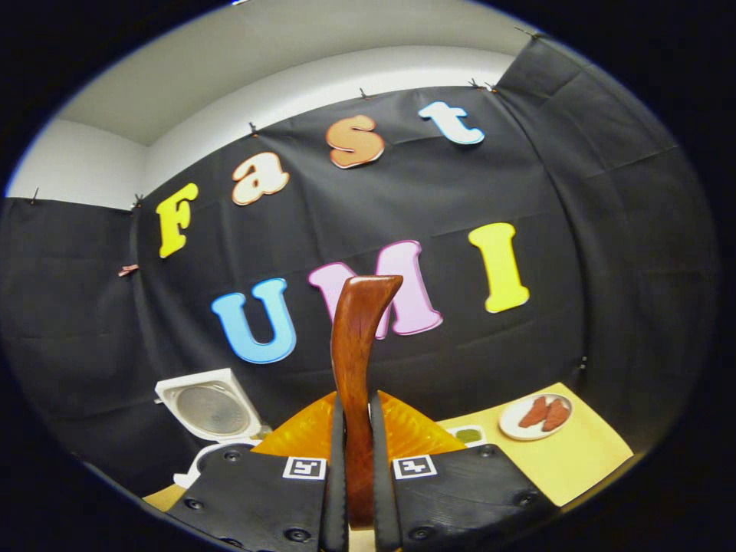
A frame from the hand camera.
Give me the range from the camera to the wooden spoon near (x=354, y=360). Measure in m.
About 0.104 meters from the camera.
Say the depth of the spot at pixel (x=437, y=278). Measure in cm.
About 71.4 centimeters.
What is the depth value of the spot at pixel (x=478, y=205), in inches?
About 28.1 inches.
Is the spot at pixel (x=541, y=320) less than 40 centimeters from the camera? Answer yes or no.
no
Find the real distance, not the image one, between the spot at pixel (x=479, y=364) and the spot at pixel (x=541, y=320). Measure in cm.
I get 27.4 centimeters.
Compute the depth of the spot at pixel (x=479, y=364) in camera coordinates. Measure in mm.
676 millimeters from the camera.
